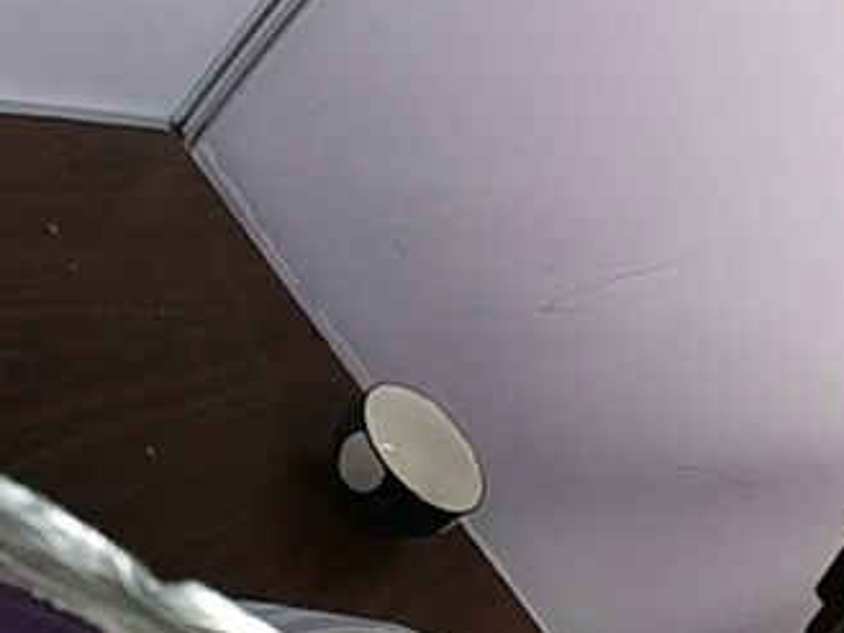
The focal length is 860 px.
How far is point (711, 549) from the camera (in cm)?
64.2
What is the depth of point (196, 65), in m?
0.798
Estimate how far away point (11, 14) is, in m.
0.598
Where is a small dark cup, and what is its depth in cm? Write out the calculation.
Position in the image: (409, 467)
Edge pixels: (360, 401), (445, 529)
Size in the image = √((445 - 360)² + (529 - 401)²) = 154 px
True size ≈ 10.5 cm
Distance = focal length · true size / size in the image = 860 · 10.5 / 154 = 58.6 cm
